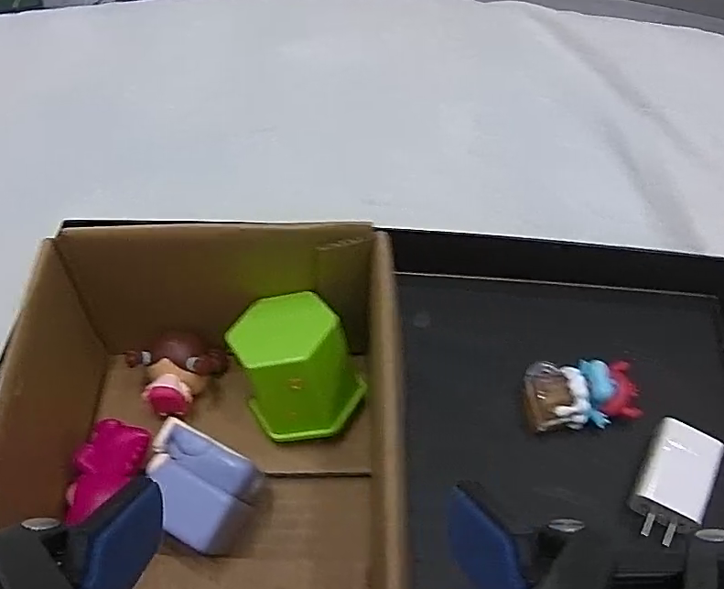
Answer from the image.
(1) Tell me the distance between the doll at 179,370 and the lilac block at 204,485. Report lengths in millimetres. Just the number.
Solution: 72
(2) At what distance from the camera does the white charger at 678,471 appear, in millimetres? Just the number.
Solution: 303
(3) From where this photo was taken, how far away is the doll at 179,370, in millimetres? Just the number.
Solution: 322
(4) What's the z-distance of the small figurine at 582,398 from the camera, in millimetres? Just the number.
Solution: 326
